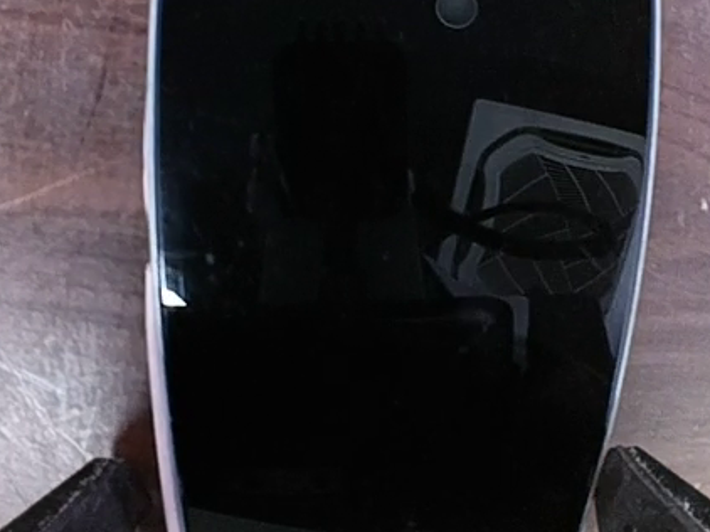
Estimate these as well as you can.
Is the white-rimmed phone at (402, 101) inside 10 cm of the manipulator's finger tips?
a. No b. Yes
b
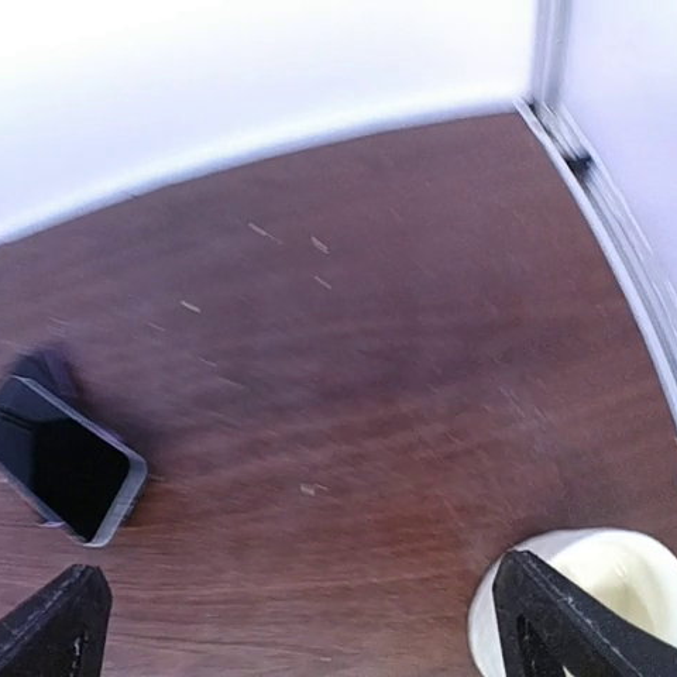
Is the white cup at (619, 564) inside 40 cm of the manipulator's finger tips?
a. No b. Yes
b
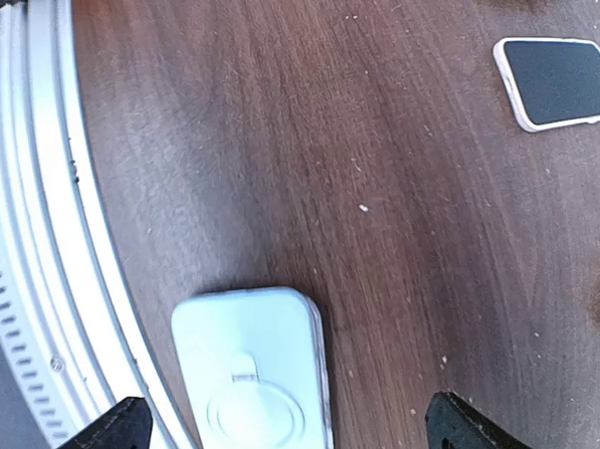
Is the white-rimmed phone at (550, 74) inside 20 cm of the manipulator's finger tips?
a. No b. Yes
a
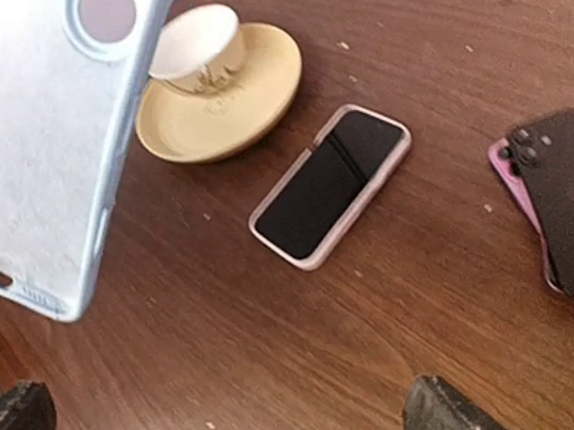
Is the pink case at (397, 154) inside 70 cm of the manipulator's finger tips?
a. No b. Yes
b
